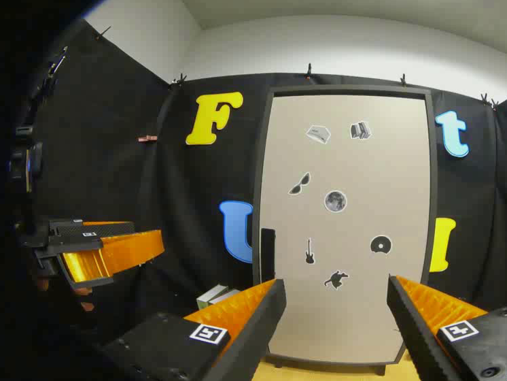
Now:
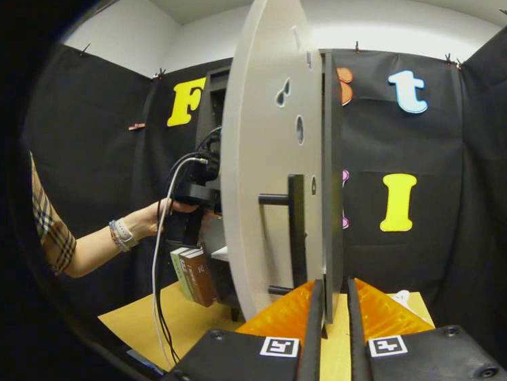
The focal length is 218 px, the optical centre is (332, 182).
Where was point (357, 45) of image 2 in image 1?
[403, 78]
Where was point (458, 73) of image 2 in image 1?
[493, 115]
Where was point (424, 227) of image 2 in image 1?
[456, 267]
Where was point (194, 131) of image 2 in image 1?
[219, 155]
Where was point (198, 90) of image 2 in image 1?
[226, 106]
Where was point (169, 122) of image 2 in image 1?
[189, 140]
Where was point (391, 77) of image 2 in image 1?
[438, 118]
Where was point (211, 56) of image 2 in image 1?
[238, 68]
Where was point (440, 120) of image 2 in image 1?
[476, 163]
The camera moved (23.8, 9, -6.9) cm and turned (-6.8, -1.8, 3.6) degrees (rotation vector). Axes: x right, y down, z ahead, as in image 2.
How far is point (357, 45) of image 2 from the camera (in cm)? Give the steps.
Same point in image 1: (403, 78)
Lens distortion: too large to triangulate
Depth by eye ≈ 104.6 cm
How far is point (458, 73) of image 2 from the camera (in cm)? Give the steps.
Same point in image 1: (493, 115)
Lens distortion: too large to triangulate
Depth by eye ≈ 101.1 cm
